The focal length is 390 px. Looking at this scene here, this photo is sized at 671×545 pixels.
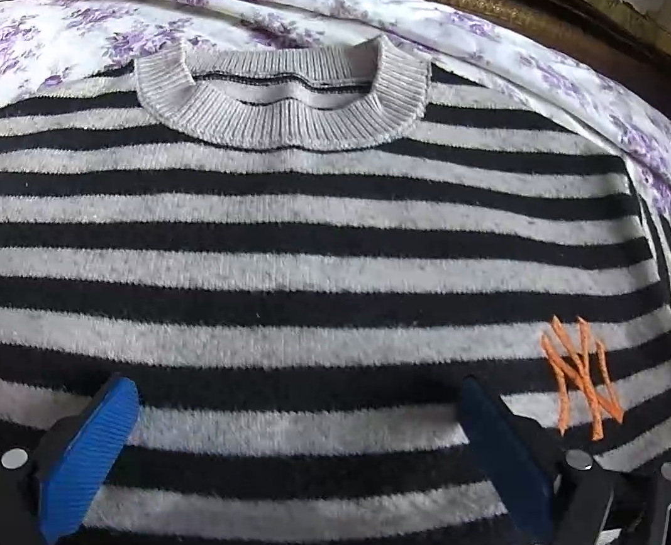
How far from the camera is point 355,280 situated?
137 millimetres

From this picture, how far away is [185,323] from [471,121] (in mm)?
175

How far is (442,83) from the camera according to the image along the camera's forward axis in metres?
0.196

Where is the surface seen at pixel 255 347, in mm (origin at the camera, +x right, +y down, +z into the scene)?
(-25, 23, 117)

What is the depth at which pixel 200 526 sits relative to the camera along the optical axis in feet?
0.266

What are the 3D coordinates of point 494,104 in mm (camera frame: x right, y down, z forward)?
(94, -96, 195)

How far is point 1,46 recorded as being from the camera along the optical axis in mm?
178

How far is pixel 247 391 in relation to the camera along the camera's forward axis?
0.357ft

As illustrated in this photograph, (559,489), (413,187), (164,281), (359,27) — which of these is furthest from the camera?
(359,27)

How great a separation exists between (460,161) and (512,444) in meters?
0.139

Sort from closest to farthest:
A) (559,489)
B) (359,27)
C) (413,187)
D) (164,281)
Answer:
(559,489)
(164,281)
(413,187)
(359,27)

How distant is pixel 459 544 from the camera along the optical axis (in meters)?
0.088

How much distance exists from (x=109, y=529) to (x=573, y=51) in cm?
64.1

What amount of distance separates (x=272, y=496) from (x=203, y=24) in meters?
0.267

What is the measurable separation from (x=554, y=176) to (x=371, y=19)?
0.490ft

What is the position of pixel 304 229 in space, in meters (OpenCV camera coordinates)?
(-0.012, -0.016, 0.143)

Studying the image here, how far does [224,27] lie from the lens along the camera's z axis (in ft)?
0.693

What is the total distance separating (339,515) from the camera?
90mm

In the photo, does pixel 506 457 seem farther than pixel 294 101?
No

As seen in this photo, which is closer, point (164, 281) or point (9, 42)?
point (164, 281)

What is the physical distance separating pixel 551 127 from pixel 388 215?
0.130 meters

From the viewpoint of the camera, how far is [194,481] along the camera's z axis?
0.090 m

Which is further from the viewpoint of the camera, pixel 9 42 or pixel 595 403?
pixel 9 42
